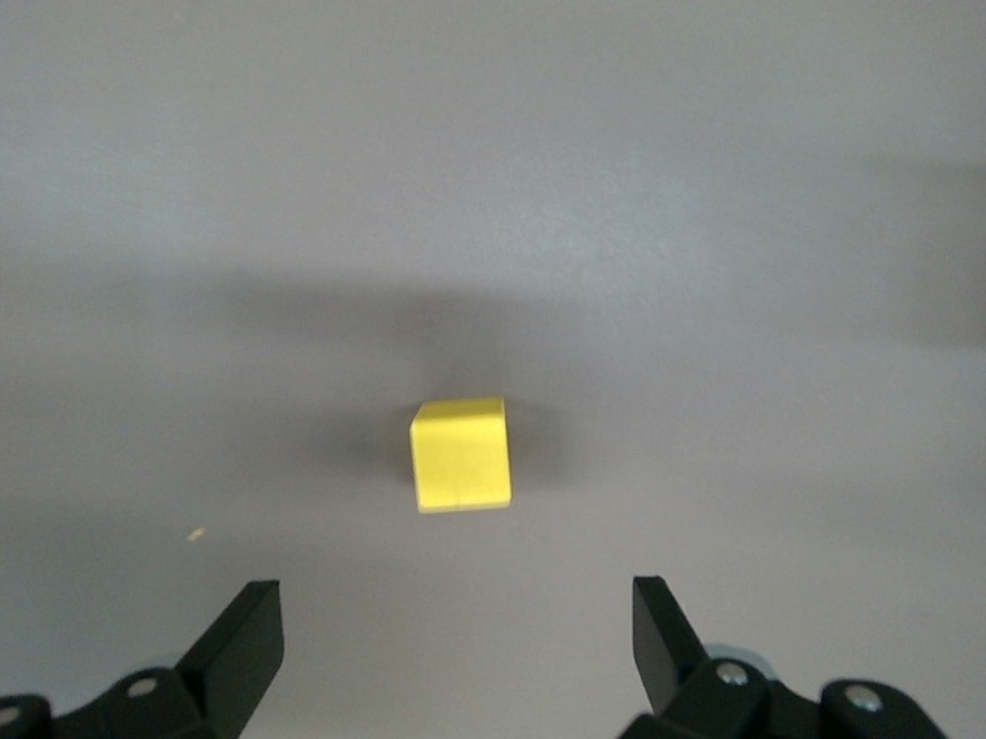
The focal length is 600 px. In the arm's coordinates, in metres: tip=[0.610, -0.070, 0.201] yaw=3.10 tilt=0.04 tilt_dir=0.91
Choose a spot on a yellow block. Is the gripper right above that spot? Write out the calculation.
Yellow block: at (456, 434)
Where the gripper would land: (479, 448)
Error right in the picture ≈ -0.011 m
Error up in the picture ≈ 0.007 m
Picture right, in the arm's axes = (cos(yaw), sin(yaw)) = (cos(3.10), sin(3.10)) = (-0.999, 0.042)
Picture up, in the arm's axes = (-sin(yaw), cos(yaw)) = (-0.042, -0.999)
Move = error right × picture right + error up × picture up = -0.011 × (-0.999, 0.042) + 0.007 × (-0.042, -0.999) = (0.011, -0.007) m
Target = tip + move = (0.610, -0.070) + (0.011, -0.007) = (0.621, -0.077) m
Distance to move = √(0.011² + (-0.007)²) = 0.013 m
Lined up (within 0.02 m)? 0.013 < 0.02, so yes
